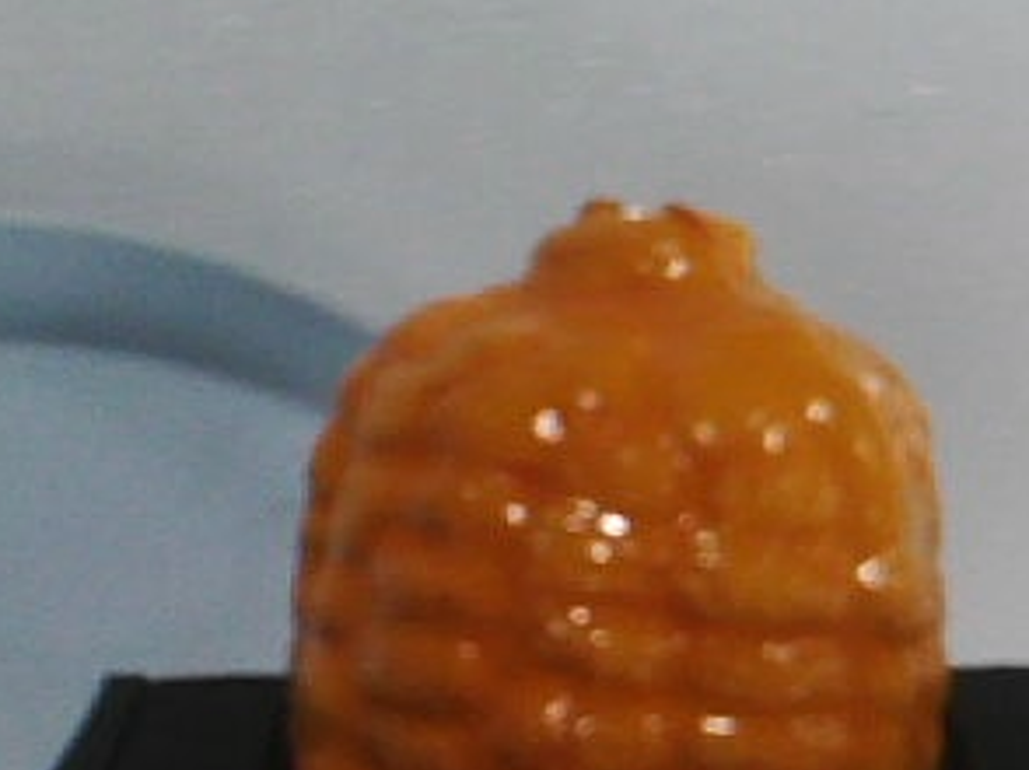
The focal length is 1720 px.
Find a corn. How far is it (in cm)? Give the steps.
Location: (621, 656)
Edge pixels: (295, 710), (936, 710)
Apparent span = 936 − 295 = 641 px
Actual span ≈ 3.8 cm
Distance = focal length × actual span / apparent span = 1720 × 3.8 / 641 = 10.2 cm
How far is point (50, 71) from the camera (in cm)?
20.6
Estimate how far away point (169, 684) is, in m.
0.10
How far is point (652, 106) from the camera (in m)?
0.21
